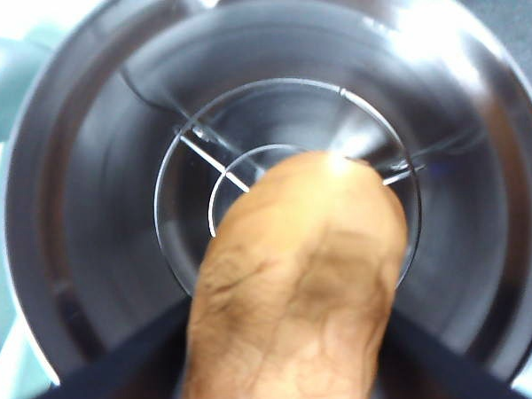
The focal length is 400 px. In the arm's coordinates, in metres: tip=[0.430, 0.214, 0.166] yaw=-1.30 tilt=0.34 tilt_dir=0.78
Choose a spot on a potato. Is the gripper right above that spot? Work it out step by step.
Potato: at (293, 301)
Spot straight below the gripper: (281, 307)
Error right in the picture ≈ 0.008 m
Error up in the picture ≈ 0.015 m
Picture right, in the arm's axes = (cos(yaw), sin(yaw)) = (cos(-1.30), sin(-1.30)) = (0.267, -0.964)
Picture up, in the arm's axes = (-sin(yaw), cos(yaw)) = (0.964, 0.267)
Move = error right × picture right + error up × picture up = 0.008 × (0.267, -0.964) + 0.015 × (0.964, 0.267) = (0.017, -0.004) m
Goal = tip + move = (0.430, 0.214) + (0.017, -0.004) = (0.447, 0.210) m
Distance to move = √(0.017² + (-0.004)²) = 0.017 m
Lined up (within 0.02 m)? 0.017 < 0.02, so yes
